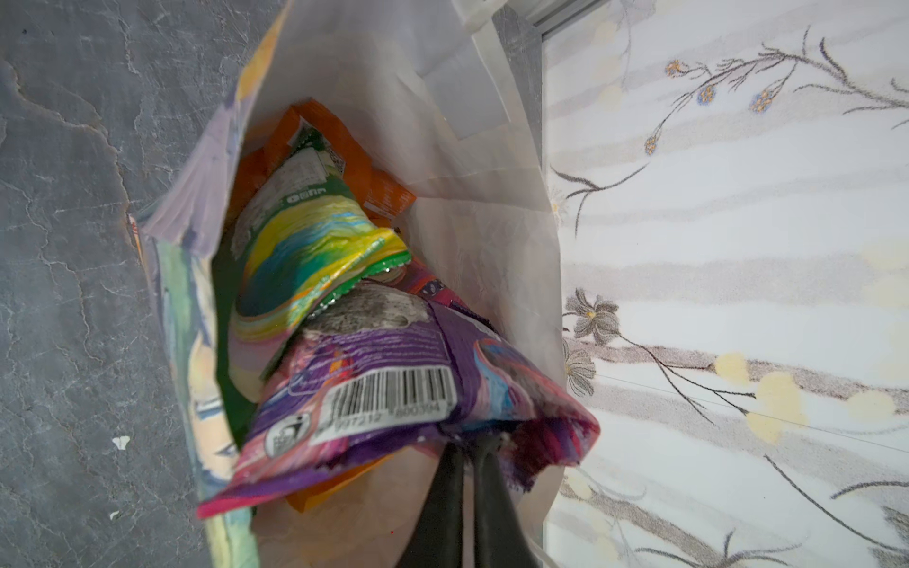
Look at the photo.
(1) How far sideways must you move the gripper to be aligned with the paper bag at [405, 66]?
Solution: 0.028 m to the left
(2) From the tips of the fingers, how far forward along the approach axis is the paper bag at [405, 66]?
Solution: 0.111 m
